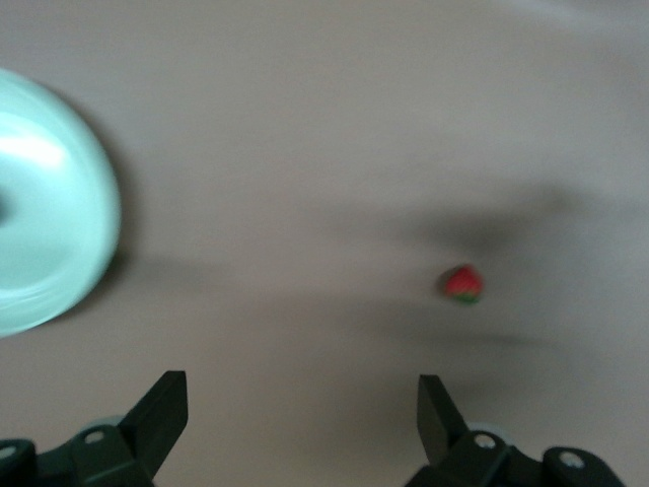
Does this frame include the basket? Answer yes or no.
No
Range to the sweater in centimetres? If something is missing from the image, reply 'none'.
none
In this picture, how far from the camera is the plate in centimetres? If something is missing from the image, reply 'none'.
30.4
